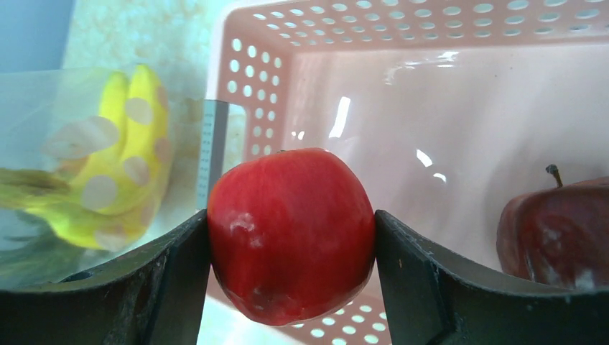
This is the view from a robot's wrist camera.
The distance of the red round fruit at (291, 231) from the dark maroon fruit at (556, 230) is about 12 cm.
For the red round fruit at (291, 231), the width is 7 cm.
